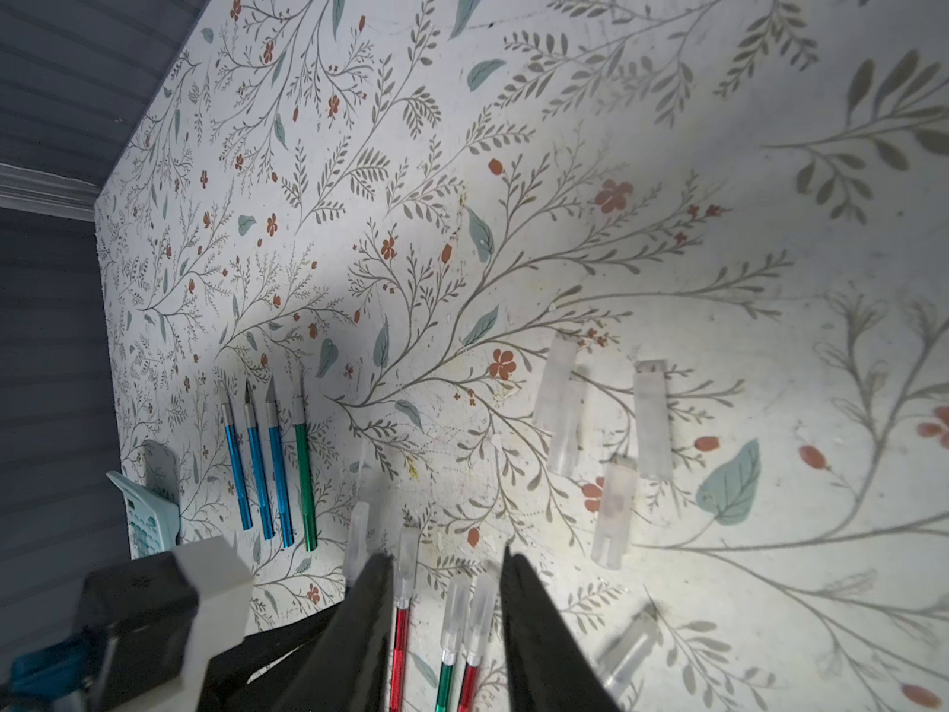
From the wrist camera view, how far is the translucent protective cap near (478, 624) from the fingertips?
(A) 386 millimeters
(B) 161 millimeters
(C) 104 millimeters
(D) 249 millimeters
B
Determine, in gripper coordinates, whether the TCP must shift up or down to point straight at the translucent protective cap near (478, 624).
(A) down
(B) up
A
